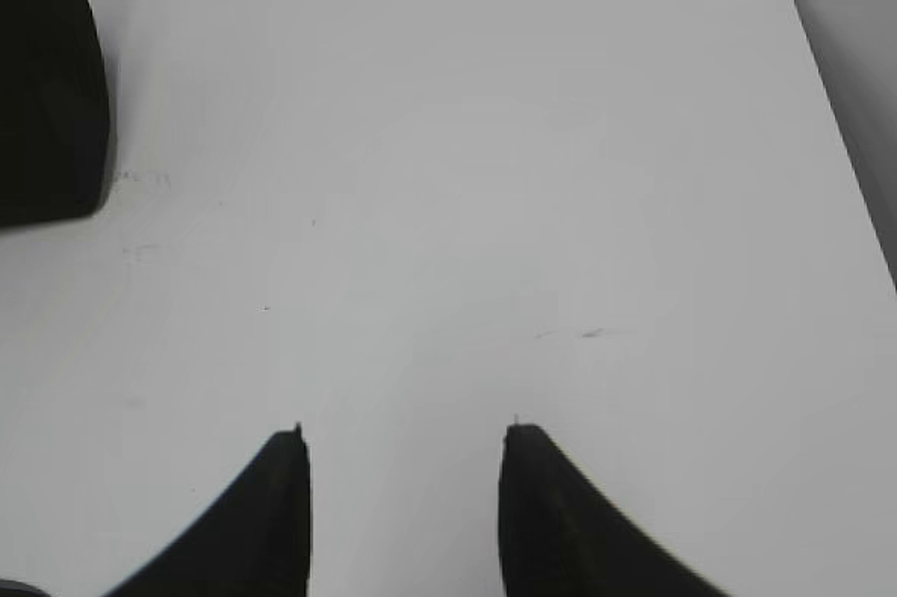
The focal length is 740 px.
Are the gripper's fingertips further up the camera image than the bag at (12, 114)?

No.

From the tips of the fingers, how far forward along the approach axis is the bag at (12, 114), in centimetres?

28.3 centimetres.

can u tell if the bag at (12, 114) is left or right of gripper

Left.

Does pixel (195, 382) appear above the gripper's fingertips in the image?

Yes.

